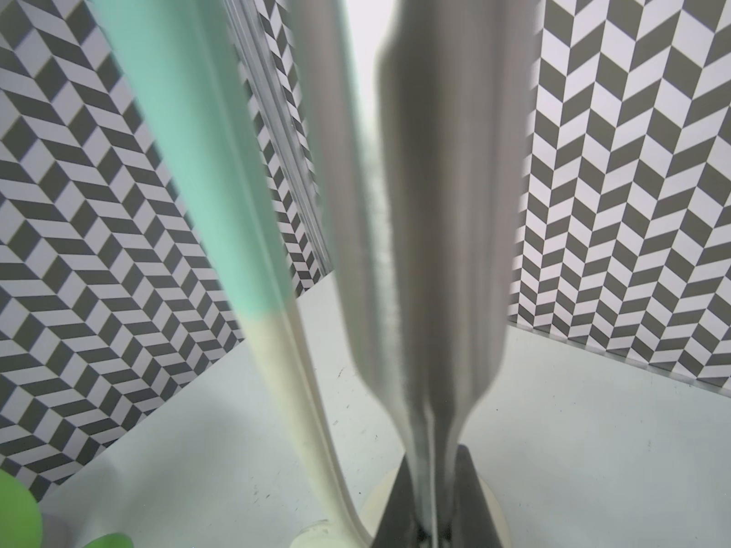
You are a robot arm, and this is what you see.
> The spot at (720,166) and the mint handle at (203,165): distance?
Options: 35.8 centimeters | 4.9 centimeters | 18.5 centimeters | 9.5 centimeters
35.8 centimeters
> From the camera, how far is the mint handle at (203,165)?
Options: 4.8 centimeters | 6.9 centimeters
4.8 centimeters
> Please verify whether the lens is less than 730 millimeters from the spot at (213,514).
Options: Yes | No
Yes
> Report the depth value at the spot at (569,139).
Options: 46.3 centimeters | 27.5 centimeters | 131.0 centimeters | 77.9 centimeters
27.5 centimeters
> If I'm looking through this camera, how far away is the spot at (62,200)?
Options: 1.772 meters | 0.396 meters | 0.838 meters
0.396 meters
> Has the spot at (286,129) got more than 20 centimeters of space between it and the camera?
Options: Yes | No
Yes
